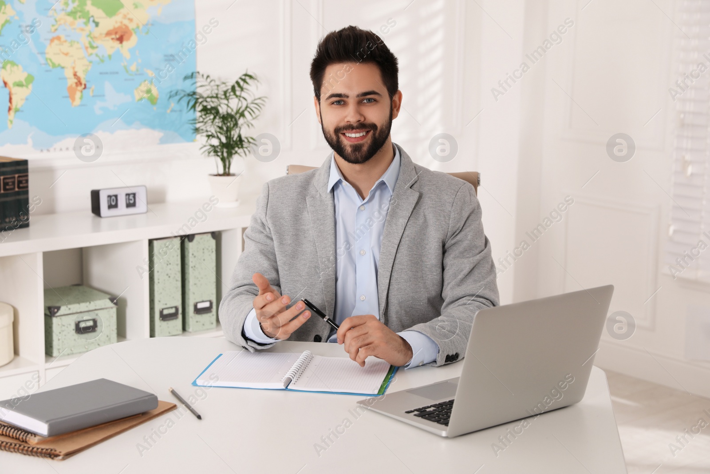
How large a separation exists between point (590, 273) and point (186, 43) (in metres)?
2.29

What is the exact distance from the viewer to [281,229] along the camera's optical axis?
1817 millimetres

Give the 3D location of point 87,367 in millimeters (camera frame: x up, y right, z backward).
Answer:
(-266, -545, -1437)

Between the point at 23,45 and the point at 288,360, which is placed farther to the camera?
the point at 23,45

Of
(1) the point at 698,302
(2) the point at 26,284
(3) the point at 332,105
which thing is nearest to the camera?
(3) the point at 332,105

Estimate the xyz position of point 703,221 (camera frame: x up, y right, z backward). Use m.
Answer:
(0.07, 1.56, -3.15)

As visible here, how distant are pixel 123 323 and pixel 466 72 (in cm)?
242

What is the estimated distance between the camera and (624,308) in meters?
3.54

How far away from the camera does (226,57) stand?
125 inches

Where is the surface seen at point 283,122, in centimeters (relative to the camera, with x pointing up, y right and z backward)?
(56, -35, -342)

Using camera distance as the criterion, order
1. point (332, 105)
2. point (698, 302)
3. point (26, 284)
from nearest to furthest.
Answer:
point (332, 105)
point (26, 284)
point (698, 302)

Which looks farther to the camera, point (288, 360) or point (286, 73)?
point (286, 73)

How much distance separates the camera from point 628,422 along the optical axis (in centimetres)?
298

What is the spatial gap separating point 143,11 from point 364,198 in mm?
1608

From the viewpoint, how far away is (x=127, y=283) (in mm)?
2734

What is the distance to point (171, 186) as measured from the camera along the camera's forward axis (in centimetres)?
313

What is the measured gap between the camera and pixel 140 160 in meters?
3.00

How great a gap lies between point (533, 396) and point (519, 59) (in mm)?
2937

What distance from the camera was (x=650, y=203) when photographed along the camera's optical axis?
3.39 meters

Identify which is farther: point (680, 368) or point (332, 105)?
point (680, 368)

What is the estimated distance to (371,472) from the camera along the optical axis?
1.04m

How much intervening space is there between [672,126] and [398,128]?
4.51 ft

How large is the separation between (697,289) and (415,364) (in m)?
2.30
